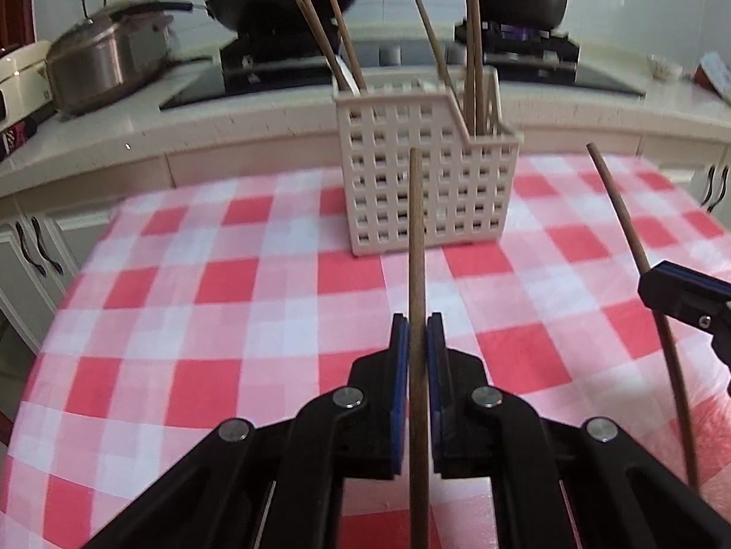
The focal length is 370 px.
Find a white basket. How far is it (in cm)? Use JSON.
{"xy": [404, 109], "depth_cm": 25.2}
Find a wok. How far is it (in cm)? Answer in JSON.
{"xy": [254, 9], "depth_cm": 47.6}
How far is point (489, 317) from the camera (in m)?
0.274
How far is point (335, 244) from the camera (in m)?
0.342
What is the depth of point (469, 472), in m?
0.067
